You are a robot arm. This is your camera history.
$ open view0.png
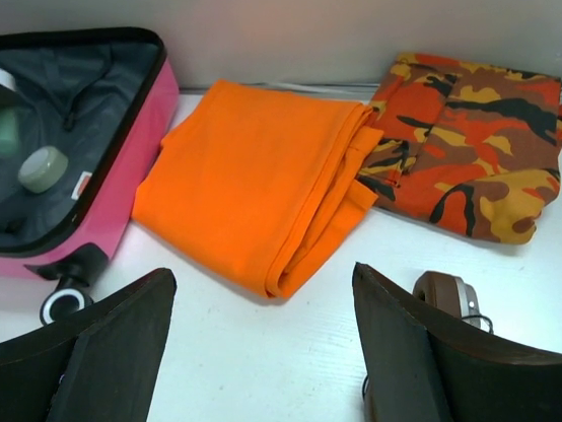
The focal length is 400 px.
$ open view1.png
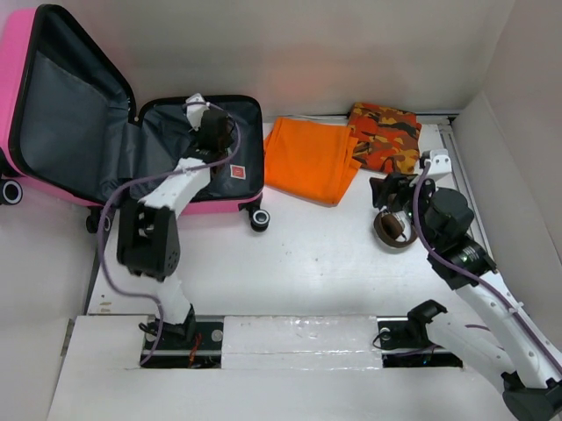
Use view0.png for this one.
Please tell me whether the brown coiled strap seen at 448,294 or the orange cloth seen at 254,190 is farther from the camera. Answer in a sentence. For the brown coiled strap seen at 448,294 versus the orange cloth seen at 254,190, the deeper object is the orange cloth.
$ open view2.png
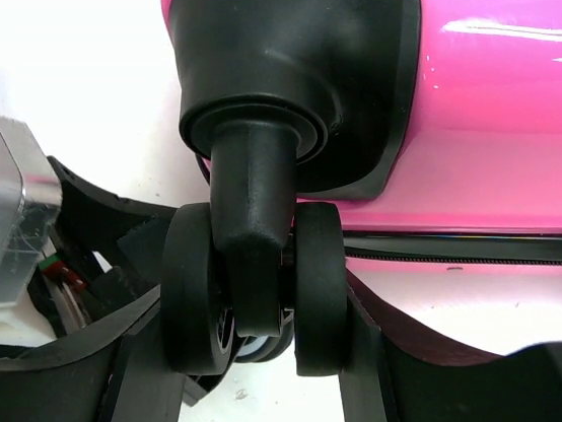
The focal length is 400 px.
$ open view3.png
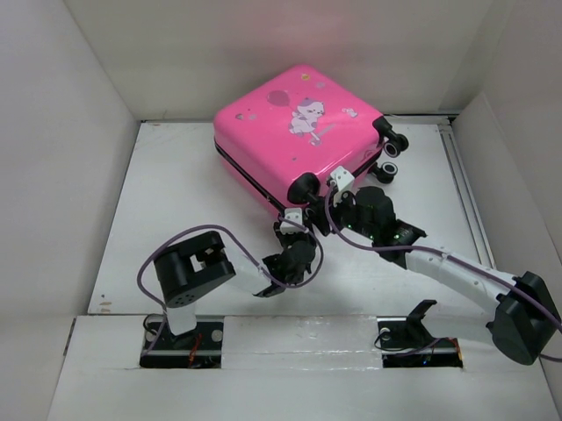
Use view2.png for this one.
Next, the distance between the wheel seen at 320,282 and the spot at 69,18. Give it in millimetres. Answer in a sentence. The estimated distance from the spot at 69,18 to the wheel seen at 320,282 is 460 mm.
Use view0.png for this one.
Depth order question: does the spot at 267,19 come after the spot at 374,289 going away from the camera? yes
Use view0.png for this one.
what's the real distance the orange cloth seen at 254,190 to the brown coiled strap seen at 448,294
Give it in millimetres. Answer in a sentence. The distance separating the orange cloth seen at 254,190 and the brown coiled strap seen at 448,294 is roughly 266 mm.
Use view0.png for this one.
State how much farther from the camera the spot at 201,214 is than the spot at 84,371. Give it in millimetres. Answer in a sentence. The depth offset of the spot at 201,214 relative to the spot at 84,371 is 437 mm.
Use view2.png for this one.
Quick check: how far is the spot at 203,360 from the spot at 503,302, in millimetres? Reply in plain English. Straight-line distance, the spot at 203,360 to the spot at 503,302: 263 mm.
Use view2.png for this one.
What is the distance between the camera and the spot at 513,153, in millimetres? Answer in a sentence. The range from the camera to the spot at 513,153 is 126 mm.
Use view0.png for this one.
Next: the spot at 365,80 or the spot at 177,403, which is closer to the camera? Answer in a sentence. Out of the spot at 365,80 and the spot at 177,403, closest to the camera is the spot at 177,403.
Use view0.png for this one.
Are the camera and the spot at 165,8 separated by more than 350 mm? yes
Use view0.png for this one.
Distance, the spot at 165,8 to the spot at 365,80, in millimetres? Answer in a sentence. The distance of the spot at 165,8 from the spot at 365,80 is about 340 mm.
